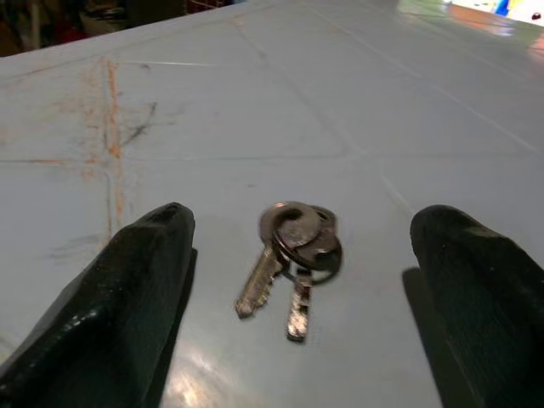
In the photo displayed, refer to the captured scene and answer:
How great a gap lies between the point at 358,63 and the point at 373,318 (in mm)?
231

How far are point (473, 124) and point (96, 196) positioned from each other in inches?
8.49

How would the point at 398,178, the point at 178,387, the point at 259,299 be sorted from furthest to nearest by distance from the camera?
the point at 398,178
the point at 259,299
the point at 178,387

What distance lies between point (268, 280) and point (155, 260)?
0.042 m

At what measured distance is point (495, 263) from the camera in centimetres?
6.7

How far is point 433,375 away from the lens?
89 millimetres

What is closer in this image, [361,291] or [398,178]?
[361,291]

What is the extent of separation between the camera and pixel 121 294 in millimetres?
61

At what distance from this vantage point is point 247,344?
0.090 meters

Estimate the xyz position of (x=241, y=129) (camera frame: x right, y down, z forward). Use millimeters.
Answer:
(-15, -36, 172)

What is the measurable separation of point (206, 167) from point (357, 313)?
83 millimetres

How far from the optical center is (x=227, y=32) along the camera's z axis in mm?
289

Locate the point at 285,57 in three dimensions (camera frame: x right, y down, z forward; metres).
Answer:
(0.010, -0.110, 0.261)

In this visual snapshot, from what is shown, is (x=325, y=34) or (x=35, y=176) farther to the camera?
(x=325, y=34)

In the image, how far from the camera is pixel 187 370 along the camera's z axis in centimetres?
8.4

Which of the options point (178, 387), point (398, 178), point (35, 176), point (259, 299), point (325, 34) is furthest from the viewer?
point (325, 34)

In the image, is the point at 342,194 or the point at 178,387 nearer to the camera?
the point at 178,387

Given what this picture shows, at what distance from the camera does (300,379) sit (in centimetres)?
8.5

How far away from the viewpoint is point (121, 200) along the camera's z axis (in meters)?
0.124

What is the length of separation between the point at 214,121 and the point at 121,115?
0.045 m

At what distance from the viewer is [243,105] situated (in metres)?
0.191

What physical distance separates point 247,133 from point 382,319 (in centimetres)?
10.6

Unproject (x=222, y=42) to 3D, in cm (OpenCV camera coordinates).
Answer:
(-3.9, -12.4, 26.6)
